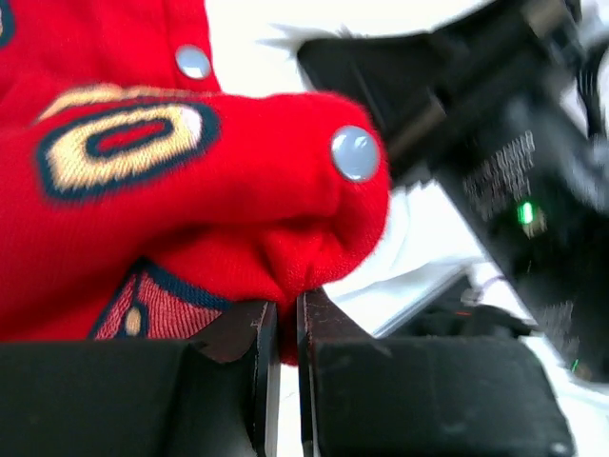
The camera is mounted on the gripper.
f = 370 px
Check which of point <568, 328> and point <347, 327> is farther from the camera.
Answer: Point <568, 328>
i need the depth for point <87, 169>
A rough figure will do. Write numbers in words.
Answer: Nine centimetres
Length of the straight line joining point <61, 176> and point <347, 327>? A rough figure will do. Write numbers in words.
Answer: Eight centimetres
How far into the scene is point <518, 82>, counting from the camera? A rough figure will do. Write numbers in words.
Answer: Thirteen centimetres
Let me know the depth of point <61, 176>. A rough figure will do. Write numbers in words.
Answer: Nine centimetres
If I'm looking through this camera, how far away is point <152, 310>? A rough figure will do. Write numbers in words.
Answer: Ten centimetres
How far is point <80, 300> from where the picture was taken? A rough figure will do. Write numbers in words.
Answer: Eleven centimetres
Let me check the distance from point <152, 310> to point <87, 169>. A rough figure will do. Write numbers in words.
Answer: Four centimetres
